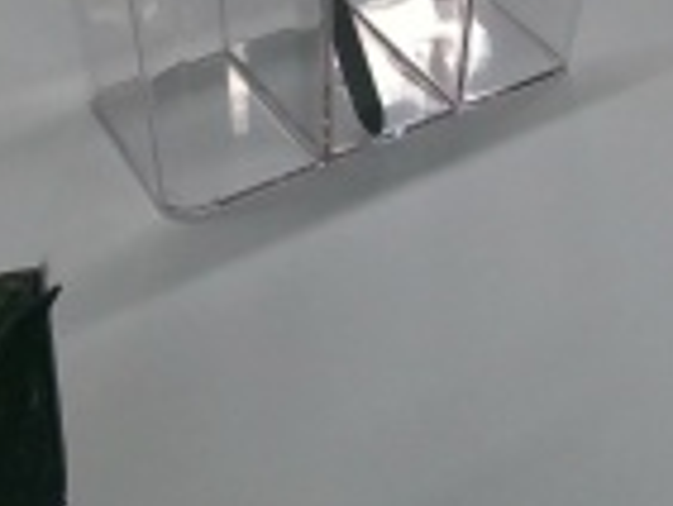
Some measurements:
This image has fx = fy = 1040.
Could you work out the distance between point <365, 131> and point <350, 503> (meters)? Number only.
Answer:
0.105
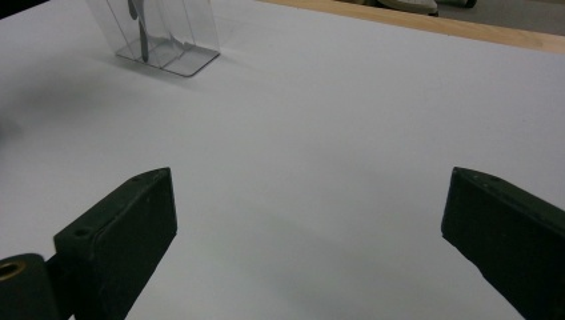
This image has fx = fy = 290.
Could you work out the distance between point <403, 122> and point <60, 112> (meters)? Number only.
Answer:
0.325
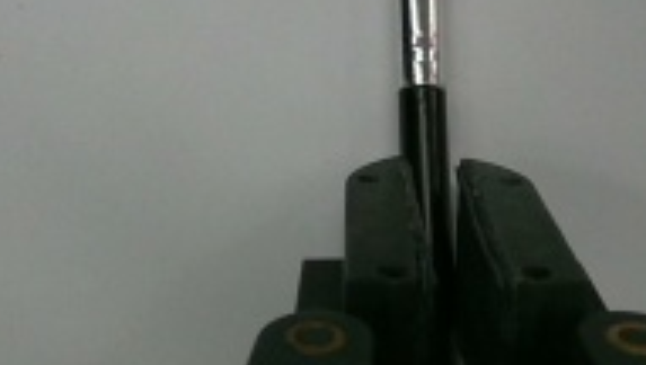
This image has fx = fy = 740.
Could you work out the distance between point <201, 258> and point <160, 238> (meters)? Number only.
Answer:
0.008
